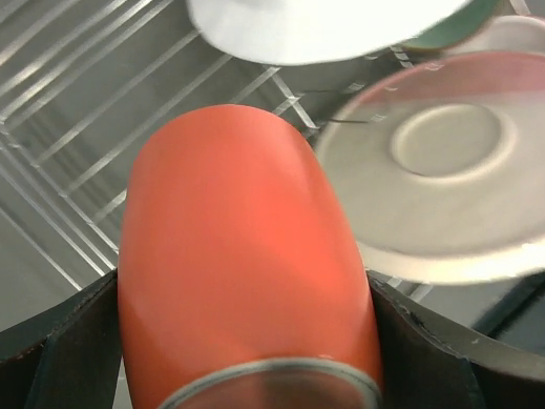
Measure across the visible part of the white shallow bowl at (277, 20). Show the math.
Real size ≈ 15.5 cm
Opposite edges: (192, 20), (441, 20)
Size in pixels = 441 − 192 = 249 px
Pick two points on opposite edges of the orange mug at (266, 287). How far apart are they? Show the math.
Real size ≈ 6.7 cm
Opposite edges: (120, 306), (366, 275)
Size in pixels = √((366 − 120)² + (306 − 275)²) = 248 px
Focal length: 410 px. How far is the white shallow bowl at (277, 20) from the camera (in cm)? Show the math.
Depth = focal length × real size / size in pixels = 410 × 15.5 / 249 = 25.5 cm
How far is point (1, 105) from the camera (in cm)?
31.5
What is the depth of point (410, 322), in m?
0.10
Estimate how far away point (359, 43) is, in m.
0.22
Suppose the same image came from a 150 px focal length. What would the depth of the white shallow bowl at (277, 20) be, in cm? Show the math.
Depth = focal length × real size / size in pixels = 150 × 15.5 / 249 = 9.3 cm
